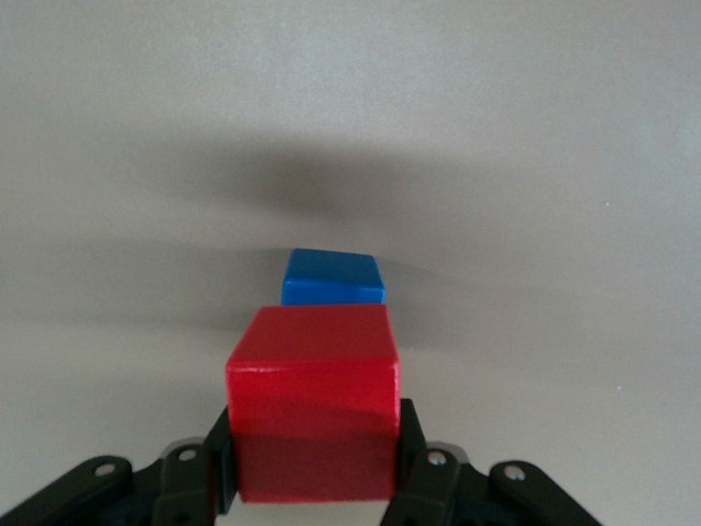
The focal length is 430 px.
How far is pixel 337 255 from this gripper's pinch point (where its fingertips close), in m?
0.100

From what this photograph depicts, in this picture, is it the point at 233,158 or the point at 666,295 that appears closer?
the point at 233,158

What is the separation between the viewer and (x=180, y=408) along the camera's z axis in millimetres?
276

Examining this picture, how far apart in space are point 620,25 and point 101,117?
269mm

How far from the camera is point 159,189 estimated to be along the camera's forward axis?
0.752ft

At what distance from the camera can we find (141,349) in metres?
0.261

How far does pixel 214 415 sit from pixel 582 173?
272mm

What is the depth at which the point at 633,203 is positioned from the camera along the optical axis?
0.805 ft

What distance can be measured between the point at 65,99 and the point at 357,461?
222 mm

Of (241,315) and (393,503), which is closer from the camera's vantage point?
(393,503)

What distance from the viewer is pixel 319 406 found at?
123 mm

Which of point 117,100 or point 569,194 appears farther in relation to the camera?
point 569,194

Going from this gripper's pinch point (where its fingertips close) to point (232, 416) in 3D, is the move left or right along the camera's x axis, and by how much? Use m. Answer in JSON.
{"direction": "left", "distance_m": 0.025}

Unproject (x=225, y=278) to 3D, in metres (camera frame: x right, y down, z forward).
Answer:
(-0.075, 0.008, 0.248)

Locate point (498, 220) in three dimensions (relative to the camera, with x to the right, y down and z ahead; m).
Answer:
(0.084, -0.025, 0.245)

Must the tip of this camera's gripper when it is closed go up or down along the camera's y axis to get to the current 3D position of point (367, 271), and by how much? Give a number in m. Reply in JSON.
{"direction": "up", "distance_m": 0.056}

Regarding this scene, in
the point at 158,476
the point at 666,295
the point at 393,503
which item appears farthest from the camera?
the point at 666,295

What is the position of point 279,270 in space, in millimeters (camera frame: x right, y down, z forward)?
(-43, 3, 248)

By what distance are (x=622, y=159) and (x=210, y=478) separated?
0.255 metres

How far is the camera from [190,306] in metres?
0.253

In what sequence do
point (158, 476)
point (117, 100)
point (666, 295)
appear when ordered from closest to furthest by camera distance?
point (158, 476)
point (117, 100)
point (666, 295)

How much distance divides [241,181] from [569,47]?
0.605 feet

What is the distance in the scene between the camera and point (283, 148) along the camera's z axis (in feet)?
0.740

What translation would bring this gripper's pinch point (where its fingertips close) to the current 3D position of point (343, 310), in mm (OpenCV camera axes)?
(7, -42, 1)

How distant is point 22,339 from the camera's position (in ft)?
0.836

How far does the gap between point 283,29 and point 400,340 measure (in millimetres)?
186

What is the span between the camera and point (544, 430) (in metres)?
0.298
